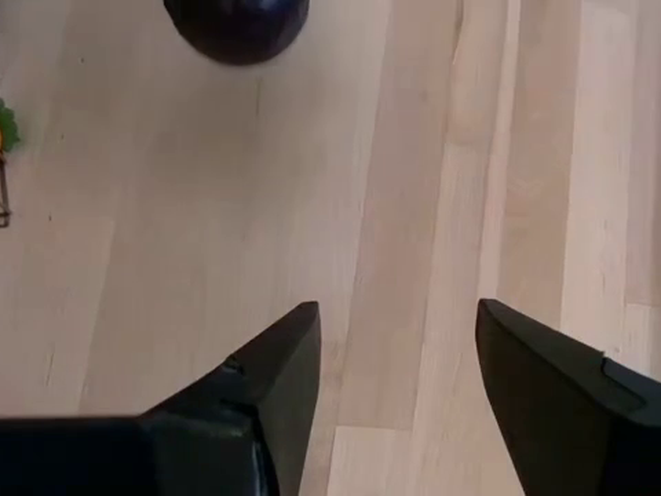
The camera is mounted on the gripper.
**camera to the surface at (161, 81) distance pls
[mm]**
272

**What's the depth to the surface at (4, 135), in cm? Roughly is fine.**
25

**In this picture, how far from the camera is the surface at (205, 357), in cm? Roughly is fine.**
26

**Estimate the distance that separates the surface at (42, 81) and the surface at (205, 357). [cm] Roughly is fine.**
18

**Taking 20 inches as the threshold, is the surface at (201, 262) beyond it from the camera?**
Nope

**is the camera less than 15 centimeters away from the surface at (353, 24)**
Nope

